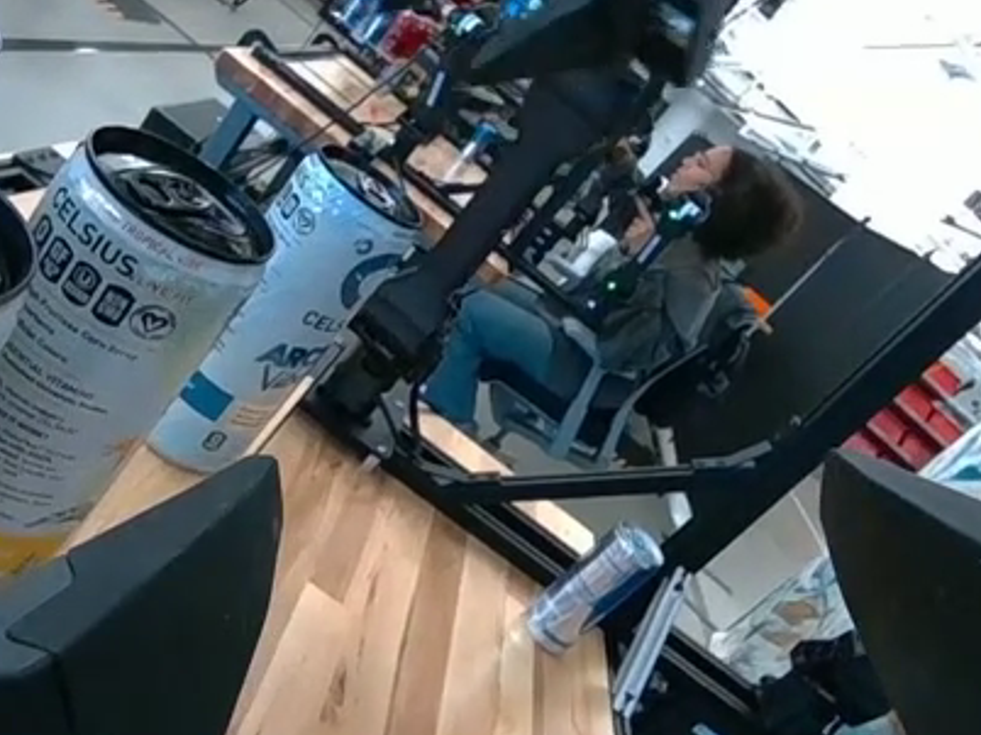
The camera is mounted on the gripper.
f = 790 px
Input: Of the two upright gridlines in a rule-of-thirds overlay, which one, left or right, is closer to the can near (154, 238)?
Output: left
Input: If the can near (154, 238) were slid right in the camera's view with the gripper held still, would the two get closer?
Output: yes
